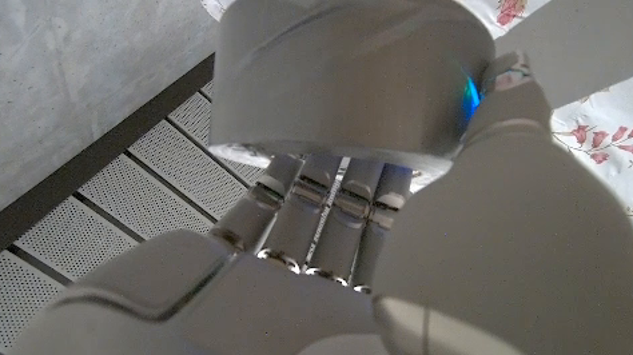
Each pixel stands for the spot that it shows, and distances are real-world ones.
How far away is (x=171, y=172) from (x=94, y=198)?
24.3 centimetres

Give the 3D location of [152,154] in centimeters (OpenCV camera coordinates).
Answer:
(-60.3, -7.4, 116.8)

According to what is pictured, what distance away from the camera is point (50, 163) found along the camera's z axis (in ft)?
3.159

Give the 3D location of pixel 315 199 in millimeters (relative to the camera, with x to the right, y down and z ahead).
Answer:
(0, 8, 115)

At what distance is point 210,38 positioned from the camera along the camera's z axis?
4.351 feet

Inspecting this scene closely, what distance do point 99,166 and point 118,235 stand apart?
0.237m

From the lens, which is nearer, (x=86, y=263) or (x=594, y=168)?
(x=594, y=168)

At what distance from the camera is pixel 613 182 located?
481mm

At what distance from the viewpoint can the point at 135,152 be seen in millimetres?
1143

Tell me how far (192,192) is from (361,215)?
115.7cm

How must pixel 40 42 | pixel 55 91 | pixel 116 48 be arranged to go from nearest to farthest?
1. pixel 40 42
2. pixel 55 91
3. pixel 116 48

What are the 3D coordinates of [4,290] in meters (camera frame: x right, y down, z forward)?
(-0.834, 0.285, 0.844)

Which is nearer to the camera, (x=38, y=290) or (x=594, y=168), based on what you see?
(x=594, y=168)

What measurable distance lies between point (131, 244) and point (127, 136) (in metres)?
0.378

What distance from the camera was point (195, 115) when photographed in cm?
131.2

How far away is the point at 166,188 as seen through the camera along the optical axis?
113.4cm

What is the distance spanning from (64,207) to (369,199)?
1179mm

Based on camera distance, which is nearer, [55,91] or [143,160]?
[55,91]

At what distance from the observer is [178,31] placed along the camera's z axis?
108.2 cm

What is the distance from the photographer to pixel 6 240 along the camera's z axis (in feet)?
2.914

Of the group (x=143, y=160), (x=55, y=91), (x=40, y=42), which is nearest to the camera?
(x=40, y=42)

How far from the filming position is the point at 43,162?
92.8 cm

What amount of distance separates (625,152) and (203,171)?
3.998 feet
